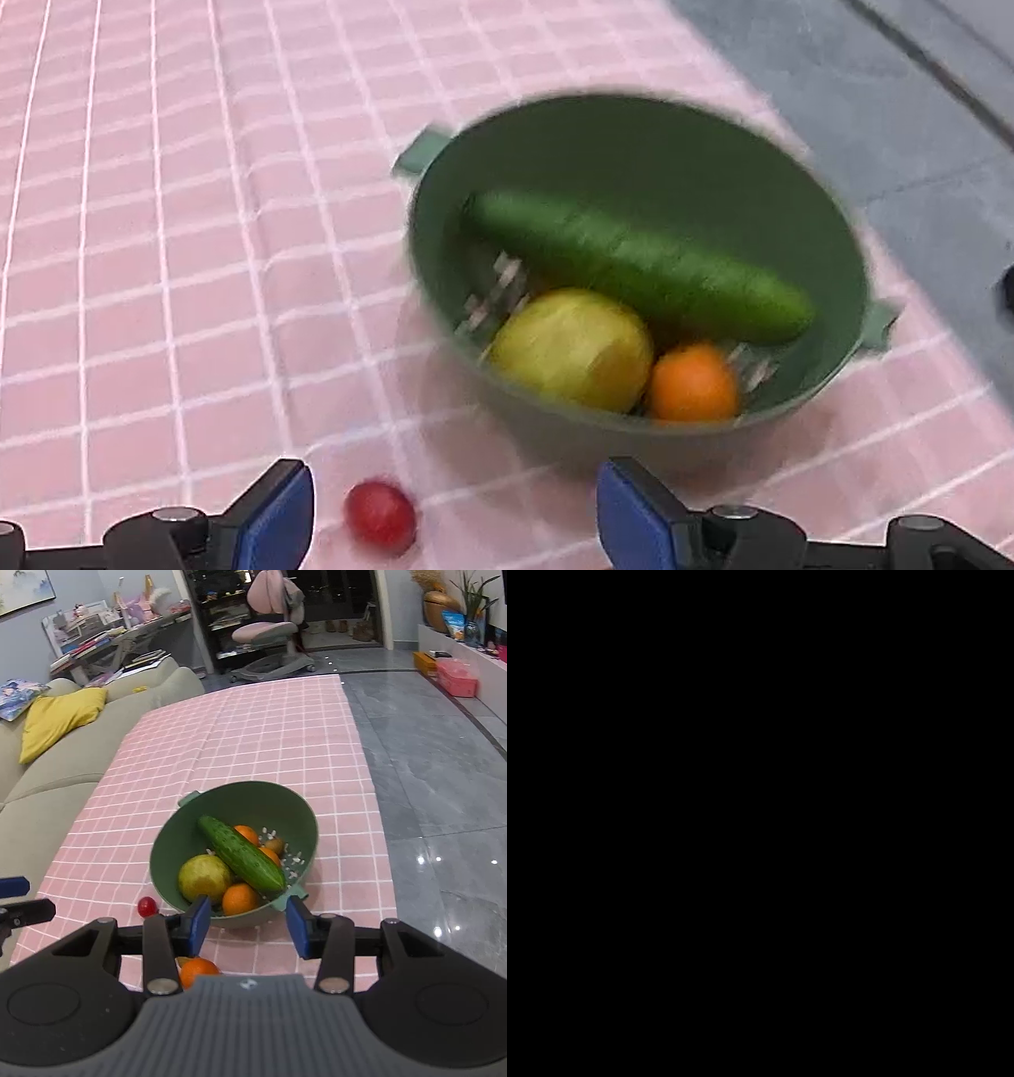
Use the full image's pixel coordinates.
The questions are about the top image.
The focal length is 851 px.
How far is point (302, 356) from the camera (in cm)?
39.3
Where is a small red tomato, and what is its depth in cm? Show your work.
Location: (382, 514)
Edges: (343, 517), (419, 517)
Apparent size = 419 - 343 = 76 px
Actual size: about 3.0 cm
Depth = focal length * actual size / apparent size = 851 * 3.0 / 76 = 33.6 cm
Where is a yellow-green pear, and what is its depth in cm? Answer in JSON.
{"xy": [570, 348], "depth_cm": 32.5}
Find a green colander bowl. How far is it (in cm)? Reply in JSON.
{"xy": [826, 200], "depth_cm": 35.8}
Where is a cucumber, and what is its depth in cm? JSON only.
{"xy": [633, 262], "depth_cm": 34.6}
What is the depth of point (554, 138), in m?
0.405
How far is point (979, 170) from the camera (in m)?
1.132
